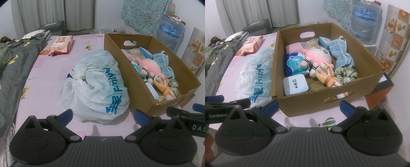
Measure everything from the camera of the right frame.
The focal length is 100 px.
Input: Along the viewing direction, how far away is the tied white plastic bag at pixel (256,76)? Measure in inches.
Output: Roughly 9 inches
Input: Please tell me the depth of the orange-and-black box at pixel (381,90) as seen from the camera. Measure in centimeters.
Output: Roughly 34 centimeters
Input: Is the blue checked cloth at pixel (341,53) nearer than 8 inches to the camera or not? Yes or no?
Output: No
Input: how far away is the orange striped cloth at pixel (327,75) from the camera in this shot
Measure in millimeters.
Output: Roughly 273 millimeters
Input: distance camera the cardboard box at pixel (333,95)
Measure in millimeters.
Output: Roughly 206 millimeters
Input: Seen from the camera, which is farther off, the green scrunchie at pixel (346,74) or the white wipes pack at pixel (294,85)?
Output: The green scrunchie
